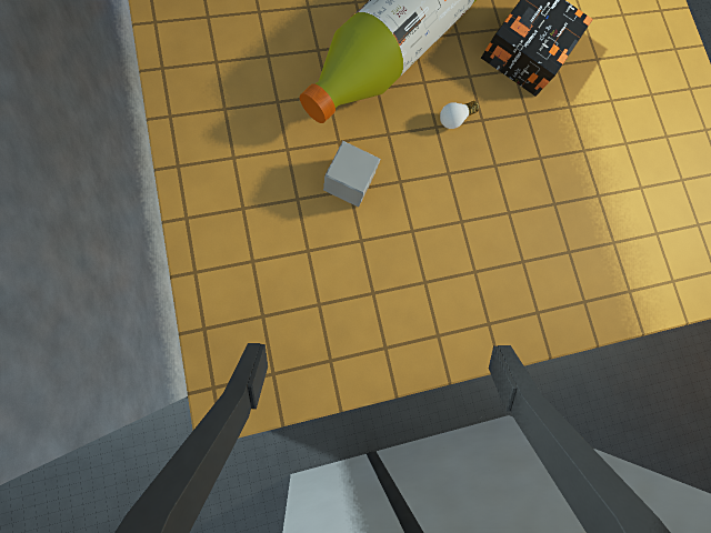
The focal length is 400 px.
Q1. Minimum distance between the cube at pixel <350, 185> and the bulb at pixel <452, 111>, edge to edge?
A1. Roughly 8.3 cm

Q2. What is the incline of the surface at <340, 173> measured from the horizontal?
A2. Roughly 1 deg

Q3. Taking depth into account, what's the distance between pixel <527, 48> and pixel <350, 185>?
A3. Roughly 22.1 cm

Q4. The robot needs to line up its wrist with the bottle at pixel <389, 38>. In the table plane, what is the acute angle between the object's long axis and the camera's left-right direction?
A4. Roughly 49 deg

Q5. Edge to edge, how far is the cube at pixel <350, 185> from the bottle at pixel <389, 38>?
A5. Roughly 2.4 cm

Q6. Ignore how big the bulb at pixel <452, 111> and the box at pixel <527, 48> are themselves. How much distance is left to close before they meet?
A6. Roughly 5.6 cm

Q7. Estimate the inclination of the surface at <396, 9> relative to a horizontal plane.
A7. Roughly 2 deg

